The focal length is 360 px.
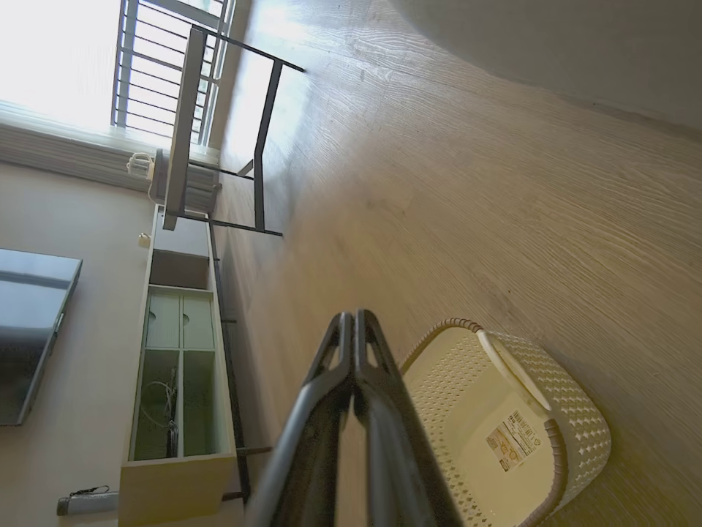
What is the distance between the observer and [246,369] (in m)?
1.91

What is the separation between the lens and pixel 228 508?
1.51m

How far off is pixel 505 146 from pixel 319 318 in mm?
810

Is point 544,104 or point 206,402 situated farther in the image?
point 206,402

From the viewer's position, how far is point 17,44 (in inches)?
106.67

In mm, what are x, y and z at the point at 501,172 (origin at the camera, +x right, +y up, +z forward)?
(263, 159, 635)

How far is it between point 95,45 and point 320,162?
108.58 inches

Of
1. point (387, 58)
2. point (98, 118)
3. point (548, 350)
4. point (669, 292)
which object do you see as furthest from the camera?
point (98, 118)

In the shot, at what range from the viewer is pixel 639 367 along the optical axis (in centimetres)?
40.0

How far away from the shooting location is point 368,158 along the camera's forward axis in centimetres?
112.7

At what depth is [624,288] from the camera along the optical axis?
0.43m

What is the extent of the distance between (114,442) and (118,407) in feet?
0.55

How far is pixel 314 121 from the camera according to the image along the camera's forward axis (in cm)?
167.7

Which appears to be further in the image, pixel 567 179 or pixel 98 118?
pixel 98 118

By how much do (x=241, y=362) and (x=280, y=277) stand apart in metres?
0.64

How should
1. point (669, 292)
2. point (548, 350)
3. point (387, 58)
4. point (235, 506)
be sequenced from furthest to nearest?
point (235, 506) → point (387, 58) → point (548, 350) → point (669, 292)

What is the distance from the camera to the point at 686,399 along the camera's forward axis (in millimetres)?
357

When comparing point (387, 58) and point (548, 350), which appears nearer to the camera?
point (548, 350)

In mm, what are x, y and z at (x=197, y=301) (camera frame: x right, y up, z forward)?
(-780, -196, 1830)

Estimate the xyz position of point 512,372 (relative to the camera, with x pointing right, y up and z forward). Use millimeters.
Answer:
(171, -115, 383)

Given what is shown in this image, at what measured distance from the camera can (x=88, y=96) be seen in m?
3.04

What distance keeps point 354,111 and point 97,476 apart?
66.44 inches

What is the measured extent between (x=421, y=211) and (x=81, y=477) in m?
1.59
